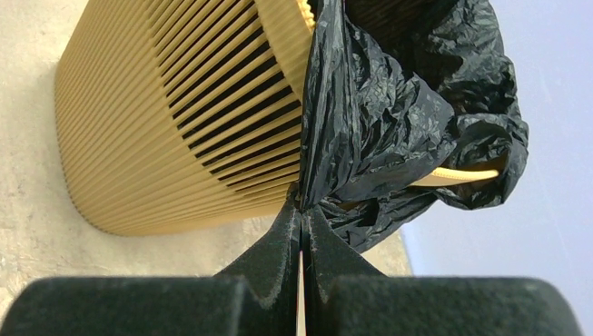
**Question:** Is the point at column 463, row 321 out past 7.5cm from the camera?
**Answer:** no

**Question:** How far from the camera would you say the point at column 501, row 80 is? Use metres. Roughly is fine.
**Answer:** roughly 0.28m

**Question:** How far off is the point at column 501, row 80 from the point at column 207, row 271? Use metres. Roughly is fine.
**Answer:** roughly 0.32m

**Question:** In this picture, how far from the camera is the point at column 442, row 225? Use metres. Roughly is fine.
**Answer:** roughly 0.70m

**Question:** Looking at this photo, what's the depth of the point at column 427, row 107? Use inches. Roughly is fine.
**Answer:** roughly 6in

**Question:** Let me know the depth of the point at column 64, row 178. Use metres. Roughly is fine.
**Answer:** roughly 0.34m

